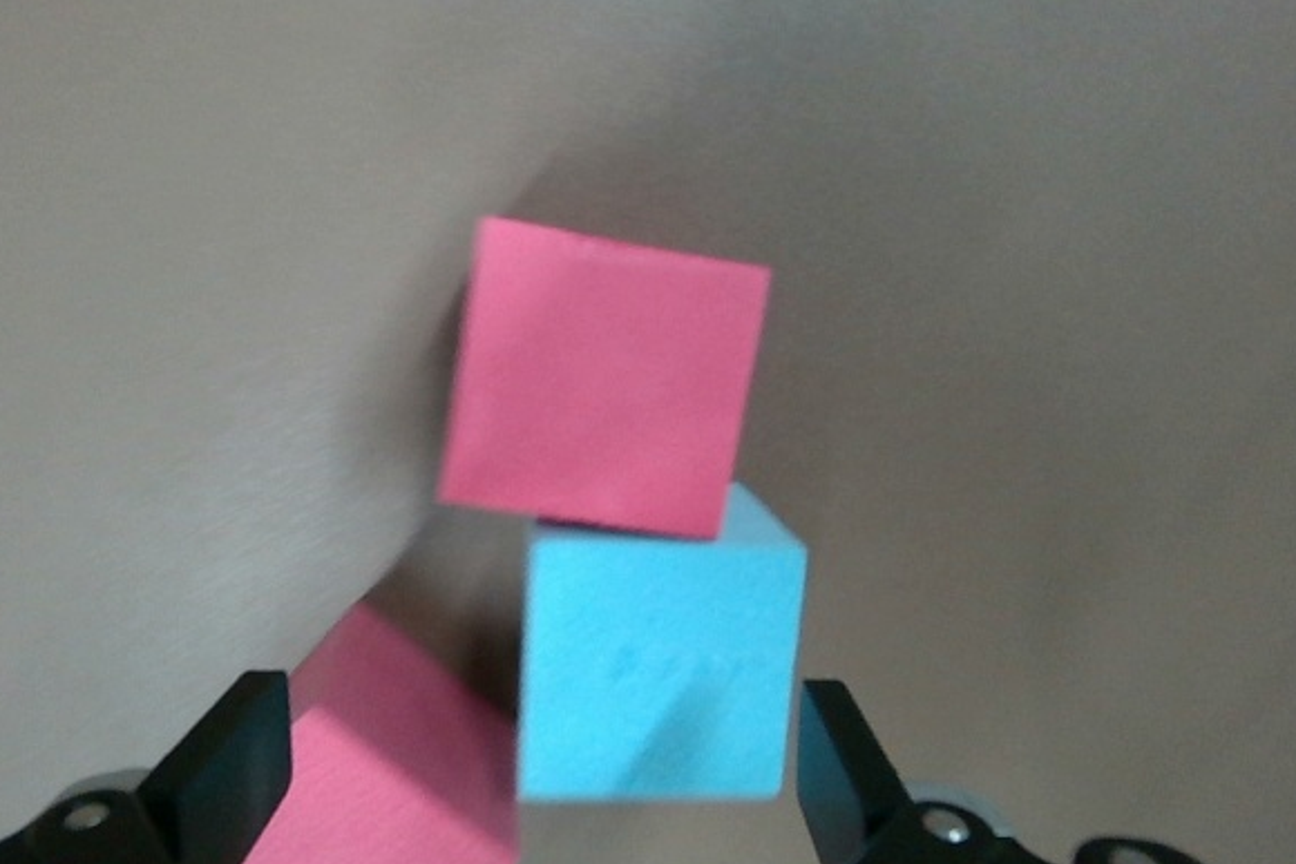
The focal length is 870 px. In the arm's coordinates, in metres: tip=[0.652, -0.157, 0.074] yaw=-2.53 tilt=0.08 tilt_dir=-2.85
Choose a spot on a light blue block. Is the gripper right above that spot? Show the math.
Light blue block: pixel (660, 639)
Where the gripper would land: (543, 682)
Offset right in the image ≈ 0.025 m
Offset up in the image ≈ 0.008 m
Image right, in the arm's axes = (cos(yaw), sin(yaw)) = (cos(-2.53), sin(-2.53)) = (-0.819, -0.574)
Image up, in the arm's axes = (-sin(yaw), cos(yaw)) = (0.574, -0.819)
Move = offset right × image right + offset up × image up = 0.025 × (-0.819, -0.574) + 0.008 × (0.574, -0.819) = (-0.016, -0.021) m
New position = tip + move = (0.652, -0.157) + (-0.016, -0.021) = (0.636, -0.178) m
Length of the move = √((-0.016)² + (-0.021)²) = 0.026 m
Lined up (within 0.02 m)? 0.026 ≥ 0.02, so no
